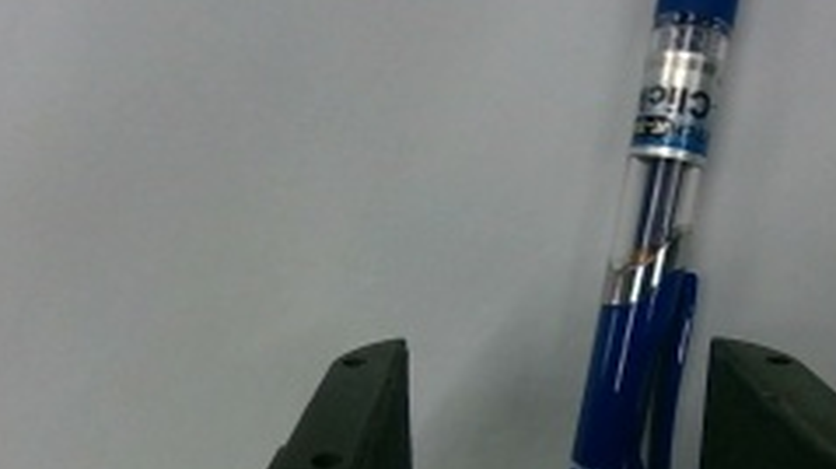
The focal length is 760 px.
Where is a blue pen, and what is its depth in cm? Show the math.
Position in the image: (645, 323)
Edges: (610, 266), (696, 283)
Apparent size = √((696 - 610)² + (283 - 266)²) = 88 px
Physical size ≈ 1.4 cm
Distance = focal length × physical size / apparent size = 760 × 1.4 / 88 = 12.1 cm
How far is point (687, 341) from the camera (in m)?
0.124
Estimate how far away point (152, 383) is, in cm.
14.2
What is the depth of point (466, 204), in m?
0.130
